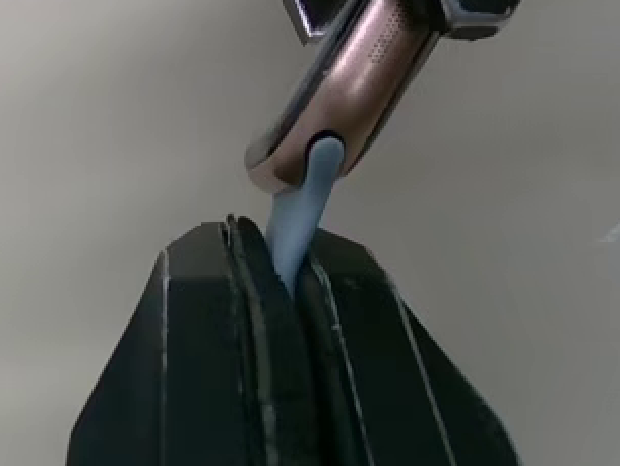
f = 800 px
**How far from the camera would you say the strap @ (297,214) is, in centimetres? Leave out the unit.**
8

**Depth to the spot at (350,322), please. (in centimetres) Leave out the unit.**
7

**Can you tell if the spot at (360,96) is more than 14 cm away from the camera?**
No.

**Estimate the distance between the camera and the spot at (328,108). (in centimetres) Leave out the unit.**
8

